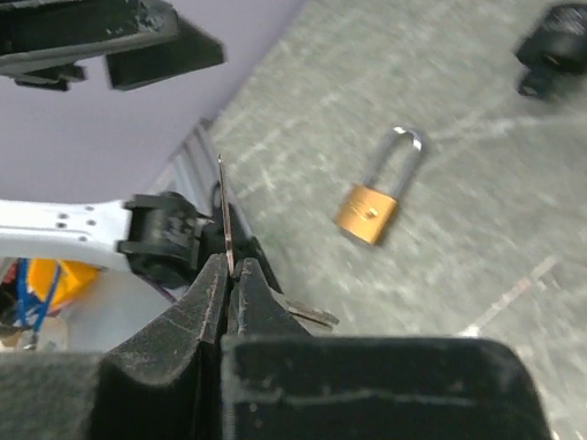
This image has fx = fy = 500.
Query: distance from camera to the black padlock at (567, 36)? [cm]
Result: The depth is 38.5 centimetres.
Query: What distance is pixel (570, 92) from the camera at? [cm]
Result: I'd estimate 39.6 centimetres.
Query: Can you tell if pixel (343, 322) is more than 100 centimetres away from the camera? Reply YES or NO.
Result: NO
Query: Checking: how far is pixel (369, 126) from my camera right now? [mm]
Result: I'd say 536 millimetres.
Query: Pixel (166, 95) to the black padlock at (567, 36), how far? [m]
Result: My estimate is 0.540 metres.
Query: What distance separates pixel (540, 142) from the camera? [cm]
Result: Approximately 40.1 centimetres.
